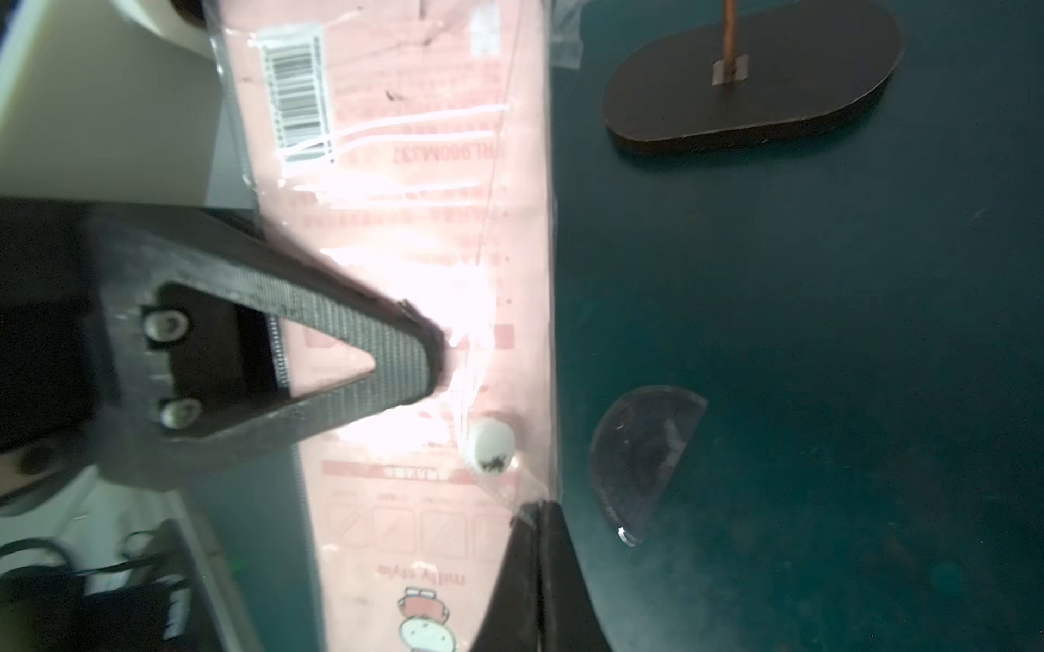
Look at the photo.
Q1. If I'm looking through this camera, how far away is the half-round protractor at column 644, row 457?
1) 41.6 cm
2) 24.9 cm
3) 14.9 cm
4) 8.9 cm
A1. 2) 24.9 cm

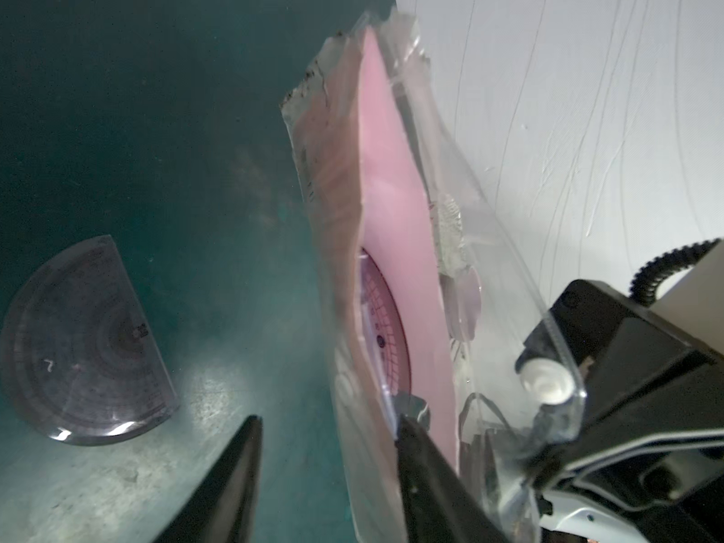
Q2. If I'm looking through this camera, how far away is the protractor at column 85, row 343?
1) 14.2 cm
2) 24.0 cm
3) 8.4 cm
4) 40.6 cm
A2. 1) 14.2 cm

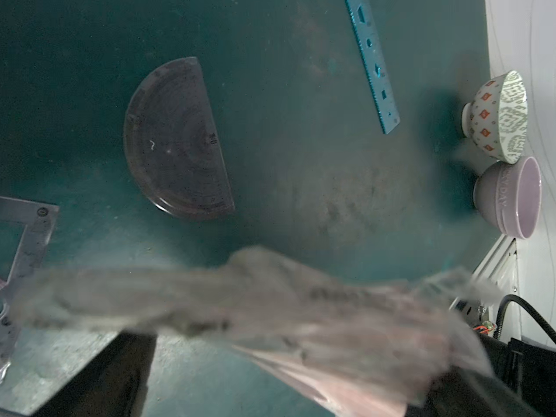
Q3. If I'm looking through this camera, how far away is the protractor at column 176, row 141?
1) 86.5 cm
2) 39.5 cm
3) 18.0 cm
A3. 3) 18.0 cm

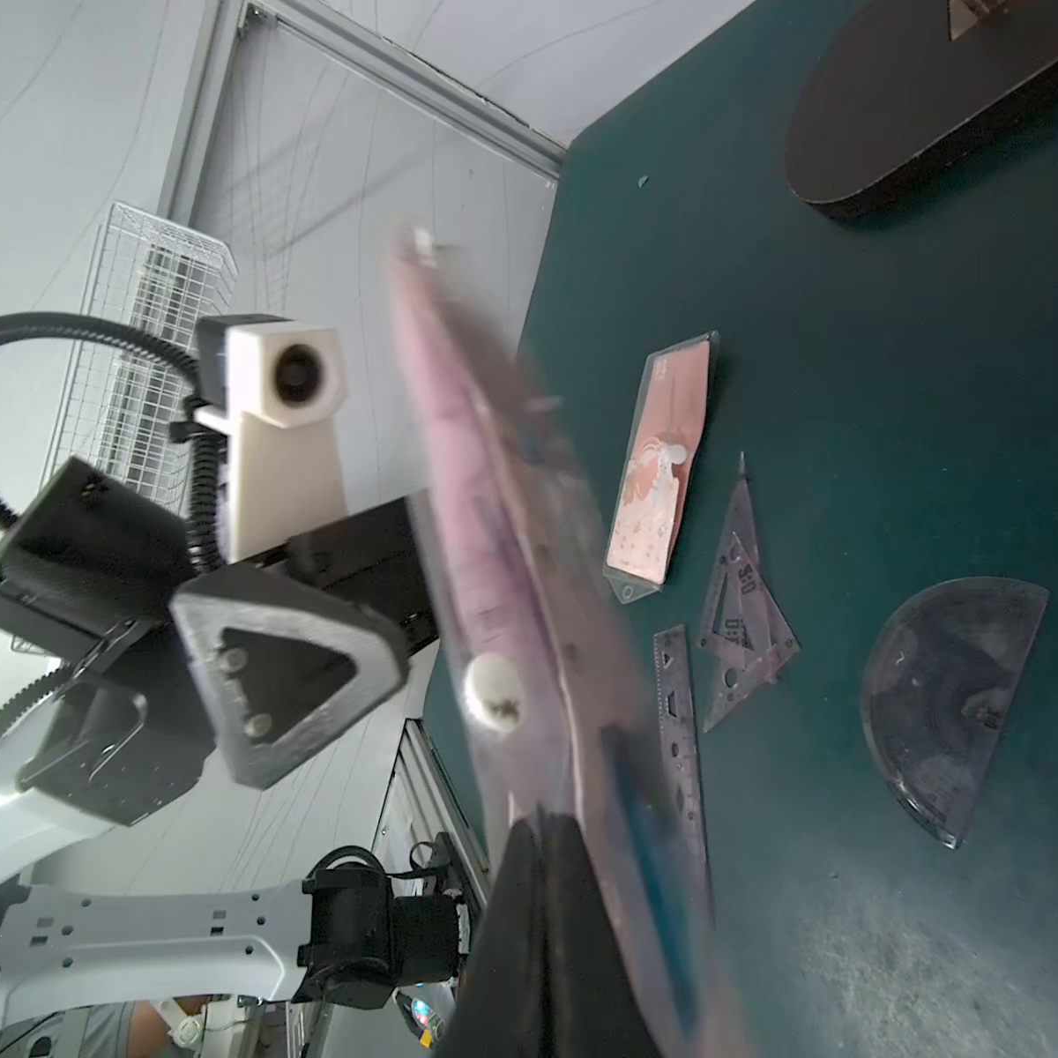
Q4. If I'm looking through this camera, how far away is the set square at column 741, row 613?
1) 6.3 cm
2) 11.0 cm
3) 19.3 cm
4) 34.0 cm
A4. 4) 34.0 cm

